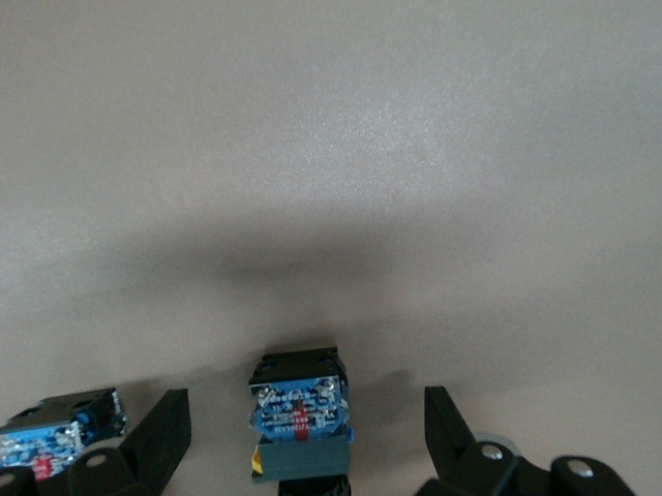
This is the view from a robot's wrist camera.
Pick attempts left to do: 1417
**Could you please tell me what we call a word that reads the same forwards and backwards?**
A palindrome

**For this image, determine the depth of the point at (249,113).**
That's 6.5 inches.

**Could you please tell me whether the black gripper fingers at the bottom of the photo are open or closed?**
Open, spread apart

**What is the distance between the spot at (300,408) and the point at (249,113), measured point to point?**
4.7 inches

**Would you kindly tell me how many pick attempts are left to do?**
1417 pick attempts

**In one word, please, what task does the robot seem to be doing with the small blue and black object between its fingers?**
Grasping

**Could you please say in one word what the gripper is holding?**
Nothing

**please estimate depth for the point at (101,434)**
Estimated at 6.5 inches.

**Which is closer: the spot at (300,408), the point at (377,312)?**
It looks like the spot at (300,408) is nearer.

